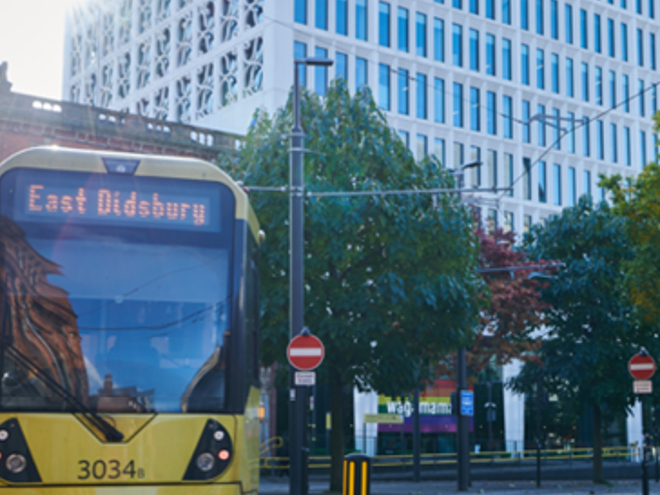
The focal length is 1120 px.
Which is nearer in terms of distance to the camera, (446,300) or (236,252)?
(236,252)

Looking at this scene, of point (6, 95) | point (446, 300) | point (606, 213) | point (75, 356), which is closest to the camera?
point (75, 356)

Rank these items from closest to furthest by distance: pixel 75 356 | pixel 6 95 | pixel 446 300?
pixel 75 356 → pixel 446 300 → pixel 6 95

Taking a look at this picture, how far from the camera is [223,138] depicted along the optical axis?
4803cm

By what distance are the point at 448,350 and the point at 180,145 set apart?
20.9 meters

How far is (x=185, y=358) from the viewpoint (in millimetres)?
8580

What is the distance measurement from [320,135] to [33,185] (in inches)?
794

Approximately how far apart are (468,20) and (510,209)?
1009 cm

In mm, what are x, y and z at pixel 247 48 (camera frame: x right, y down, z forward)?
(-3669, -9064, 52576)

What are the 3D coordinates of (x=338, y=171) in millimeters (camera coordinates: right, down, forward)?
(226, -1878, 28090)

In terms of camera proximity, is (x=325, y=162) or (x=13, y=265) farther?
(x=325, y=162)

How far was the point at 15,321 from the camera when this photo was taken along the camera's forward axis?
8.39 meters

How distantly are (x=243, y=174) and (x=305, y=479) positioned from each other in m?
8.92

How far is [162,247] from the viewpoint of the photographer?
8.81 metres

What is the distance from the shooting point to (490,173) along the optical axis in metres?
57.9

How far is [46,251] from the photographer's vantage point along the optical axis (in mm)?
8602

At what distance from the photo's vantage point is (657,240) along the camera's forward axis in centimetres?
2262

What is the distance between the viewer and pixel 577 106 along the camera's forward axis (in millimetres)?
61573

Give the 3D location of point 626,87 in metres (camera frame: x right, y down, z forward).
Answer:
(17.30, -9.38, 64.54)

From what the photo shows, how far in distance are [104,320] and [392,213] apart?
63.8 feet

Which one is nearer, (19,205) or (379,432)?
(19,205)

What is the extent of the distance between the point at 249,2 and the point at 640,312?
33620 millimetres

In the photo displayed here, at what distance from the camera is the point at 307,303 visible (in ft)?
89.2
